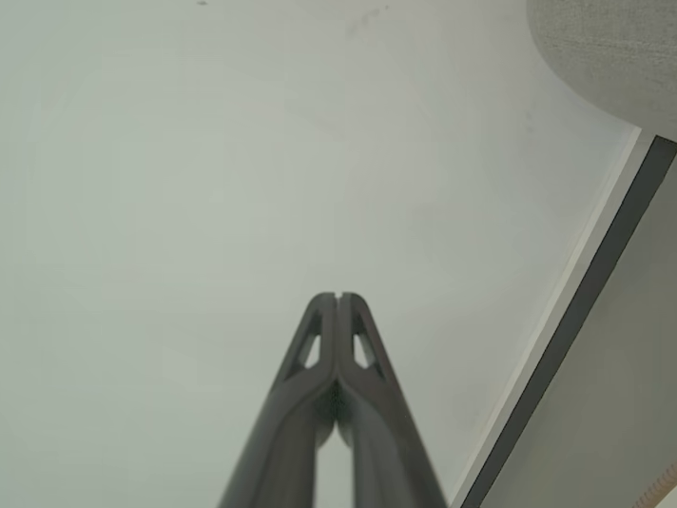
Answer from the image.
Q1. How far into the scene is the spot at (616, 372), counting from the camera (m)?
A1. 0.628 m

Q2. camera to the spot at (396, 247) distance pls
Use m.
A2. 0.611 m

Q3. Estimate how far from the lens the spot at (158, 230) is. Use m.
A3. 0.581 m

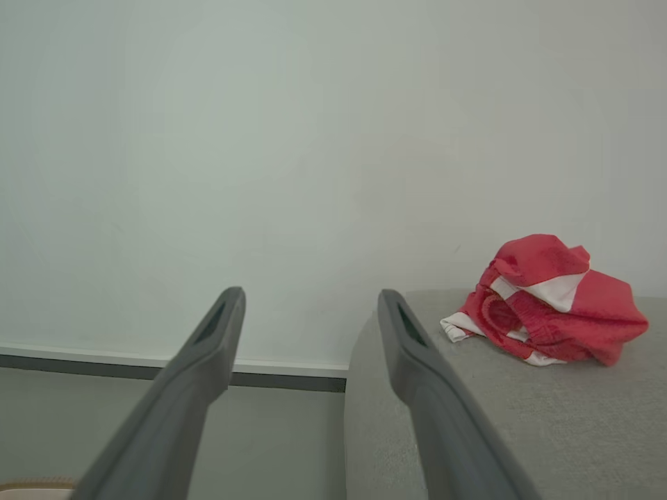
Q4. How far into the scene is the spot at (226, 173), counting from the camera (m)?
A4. 0.555 m

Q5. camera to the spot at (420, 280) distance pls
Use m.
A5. 0.627 m

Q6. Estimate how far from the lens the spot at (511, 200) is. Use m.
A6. 0.571 m

